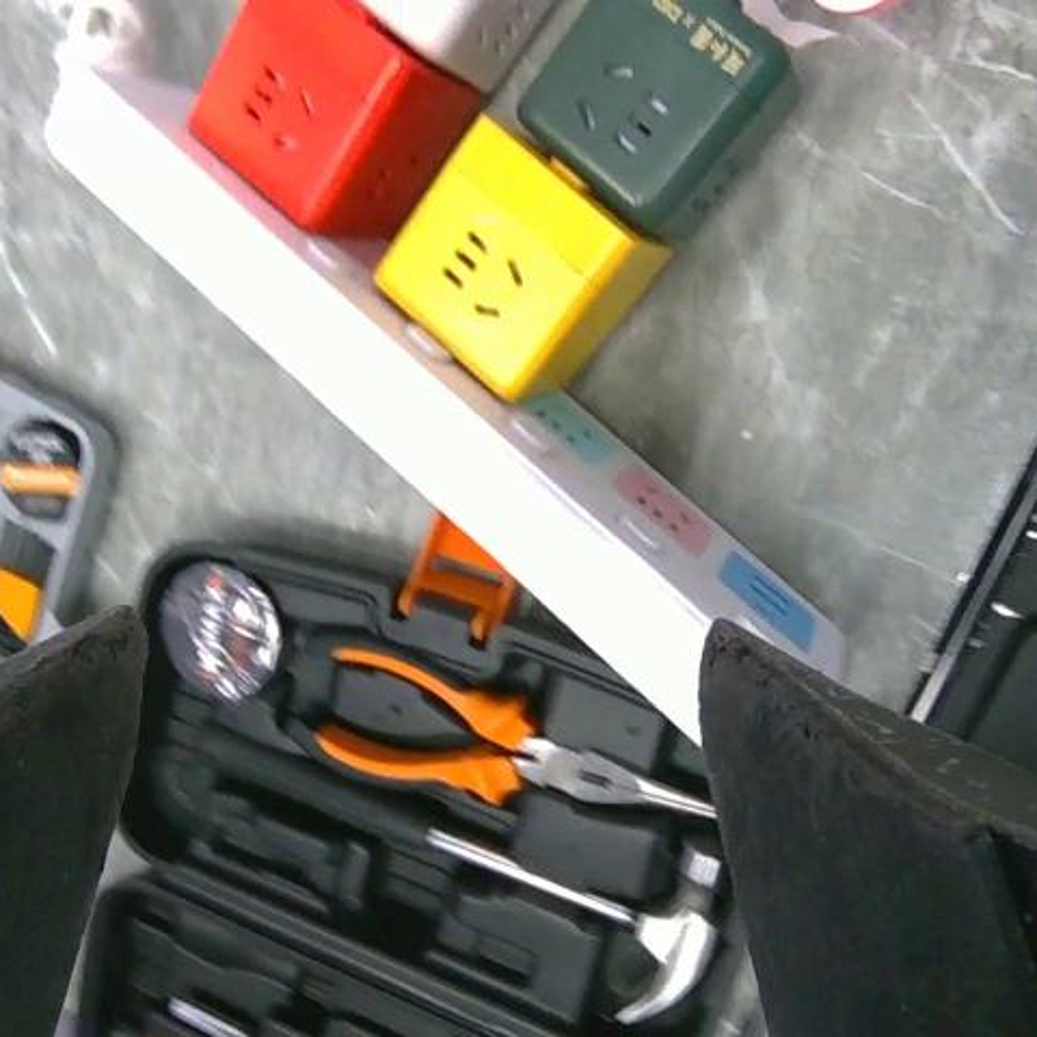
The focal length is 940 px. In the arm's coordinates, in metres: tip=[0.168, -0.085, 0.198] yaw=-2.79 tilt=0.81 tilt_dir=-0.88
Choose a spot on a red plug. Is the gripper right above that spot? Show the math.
Red plug: at (331, 117)
Spot straight below the gripper: (575, 538)
Gap right in the image ~ -0.081 m
Gap up in the image ~ 0.120 m
Image right, in the arm's axes = (cos(yaw), sin(yaw)) = (cos(-2.79), sin(-2.79)) = (-0.939, -0.344)
Image up, in the arm's axes = (-sin(yaw), cos(yaw)) = (0.344, -0.939)
Move = gap right * image right + gap up * image up = -0.081 * (-0.939, -0.344) + 0.120 * (0.344, -0.939) = (0.117, -0.085) m
Target = tip + move = (0.168, -0.085) + (0.117, -0.085) = (0.285, -0.170) m
Length of the move = sqrt(0.117**2 + (-0.085)**2) = 0.145 m
Lined up (within 0.02 m)? 0.145 >= 0.02, so no
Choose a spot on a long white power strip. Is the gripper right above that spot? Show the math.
Long white power strip: at (521, 469)
Spot straight below the gripper: (575, 538)
Gap right in the image ~ -0.016 m
Gap up in the image ~ 0.018 m
Image right, in the arm's axes = (cos(yaw), sin(yaw)) = (cos(-2.79), sin(-2.79)) = (-0.939, -0.344)
Image up, in the arm's axes = (-sin(yaw), cos(yaw)) = (0.344, -0.939)
Move = gap right * image right + gap up * image up = -0.016 * (-0.939, -0.344) + 0.018 * (0.344, -0.939) = (0.021, -0.011) m
Target = tip + move = (0.168, -0.085) + (0.021, -0.011) = (0.189, -0.096) m
Length of the move = sqrt(0.021**2 + (-0.011)**2) = 0.024 m
Lined up (within 0.02 m)? 0.024 >= 0.02, so no
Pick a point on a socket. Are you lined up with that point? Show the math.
Socket: at (662, 96)
Spot straight below the gripper: (575, 538)
Gap right in the image ~ 0.016 m
Gap up in the image ~ 0.120 m
Image right, in the arm's axes = (cos(yaw), sin(yaw)) = (cos(-2.79), sin(-2.79)) = (-0.939, -0.344)
Image up, in the arm's axes = (-sin(yaw), cos(yaw)) = (0.344, -0.939)
Move = gap right * image right + gap up * image up = 0.016 * (-0.939, -0.344) + 0.120 * (0.344, -0.939) = (0.026, -0.118) m
Target = tip + move = (0.168, -0.085) + (0.026, -0.118) = (0.194, -0.203) m
Length of the move = sqrt(0.026**2 + (-0.118)**2) = 0.121 m
Lined up (within 0.02 m)? 0.121 >= 0.02, so no
